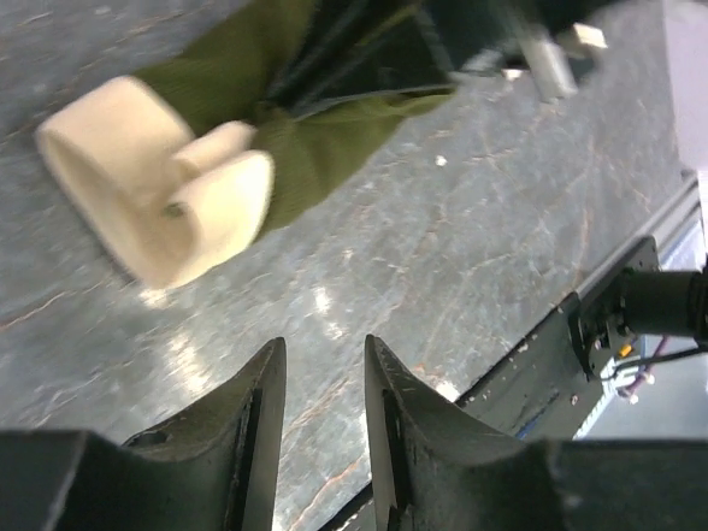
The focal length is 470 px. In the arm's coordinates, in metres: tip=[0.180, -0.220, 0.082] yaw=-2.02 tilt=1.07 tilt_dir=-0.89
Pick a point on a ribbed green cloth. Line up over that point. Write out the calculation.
Ribbed green cloth: pixel (217, 83)
Going straight down, the gripper lands at: (223, 337)
Offset right in the image ~ -0.012 m
Offset up in the image ~ 0.104 m
Image right, in the arm's axes = (cos(yaw), sin(yaw)) = (cos(-2.02), sin(-2.02)) = (-0.434, -0.901)
Image up, in the arm's axes = (-sin(yaw), cos(yaw)) = (0.901, -0.434)
Move = offset right * image right + offset up * image up = -0.012 * (-0.434, -0.901) + 0.104 * (0.901, -0.434) = (0.099, -0.034) m
Target = tip + move = (0.180, -0.220) + (0.099, -0.034) = (0.279, -0.254) m
Length of the move = sqrt(0.099**2 + (-0.034)**2) = 0.105 m
Lined up already (within 0.02 m)? 0.105 >= 0.02, so no
